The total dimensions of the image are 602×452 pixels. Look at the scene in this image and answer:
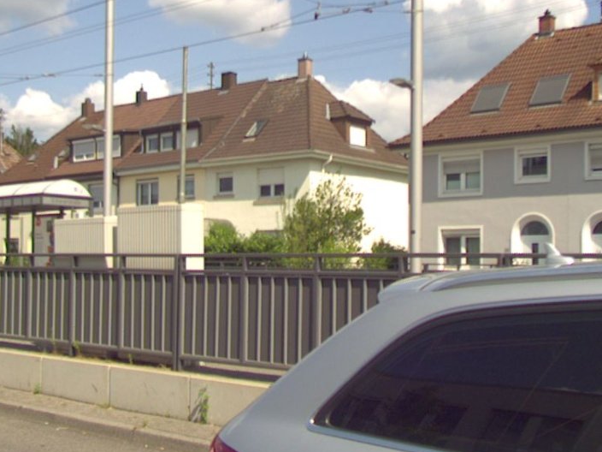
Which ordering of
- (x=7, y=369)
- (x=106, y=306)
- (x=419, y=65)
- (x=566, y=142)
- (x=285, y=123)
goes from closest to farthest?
1. (x=106, y=306)
2. (x=7, y=369)
3. (x=419, y=65)
4. (x=566, y=142)
5. (x=285, y=123)

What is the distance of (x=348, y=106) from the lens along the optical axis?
142 ft

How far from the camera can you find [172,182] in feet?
143

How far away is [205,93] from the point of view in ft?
160

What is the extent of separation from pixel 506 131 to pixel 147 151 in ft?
69.2

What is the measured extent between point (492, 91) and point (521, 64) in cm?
194

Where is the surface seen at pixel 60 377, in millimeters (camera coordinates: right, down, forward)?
(-2229, 1351, 7682)

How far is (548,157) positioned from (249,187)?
1427 cm

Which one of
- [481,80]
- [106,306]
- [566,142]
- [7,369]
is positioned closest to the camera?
[106,306]

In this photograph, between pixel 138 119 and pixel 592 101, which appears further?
pixel 138 119

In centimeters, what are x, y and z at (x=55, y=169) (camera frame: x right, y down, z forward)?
(-1487, -331, 5047)

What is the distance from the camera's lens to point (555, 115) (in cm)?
3251

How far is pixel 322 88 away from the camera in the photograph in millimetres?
44644

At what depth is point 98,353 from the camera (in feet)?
25.4

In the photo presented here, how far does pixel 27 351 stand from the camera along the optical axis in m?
8.27

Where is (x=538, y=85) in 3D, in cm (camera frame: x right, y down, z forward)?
(919, -534, 3457)

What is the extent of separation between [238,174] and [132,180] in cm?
751

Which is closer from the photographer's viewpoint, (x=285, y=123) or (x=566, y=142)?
(x=566, y=142)

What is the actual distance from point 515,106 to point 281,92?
14116 millimetres

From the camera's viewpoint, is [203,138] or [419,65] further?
[203,138]

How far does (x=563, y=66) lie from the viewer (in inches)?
1372

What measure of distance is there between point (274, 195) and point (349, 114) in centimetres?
561

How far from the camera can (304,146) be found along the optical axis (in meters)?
38.8
